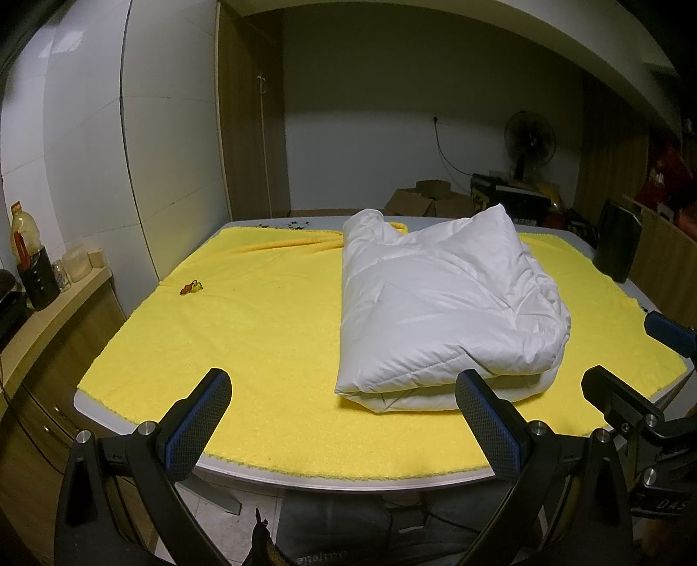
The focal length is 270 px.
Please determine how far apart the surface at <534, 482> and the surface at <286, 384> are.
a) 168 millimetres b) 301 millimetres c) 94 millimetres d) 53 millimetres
b
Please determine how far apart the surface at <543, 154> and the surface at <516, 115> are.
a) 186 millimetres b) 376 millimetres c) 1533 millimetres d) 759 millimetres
b
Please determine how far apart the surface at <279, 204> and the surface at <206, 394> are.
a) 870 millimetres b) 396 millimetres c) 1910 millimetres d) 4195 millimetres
c
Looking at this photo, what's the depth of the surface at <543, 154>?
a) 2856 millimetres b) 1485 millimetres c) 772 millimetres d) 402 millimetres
b
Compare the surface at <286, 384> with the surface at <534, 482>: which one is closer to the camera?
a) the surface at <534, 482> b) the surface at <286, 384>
a
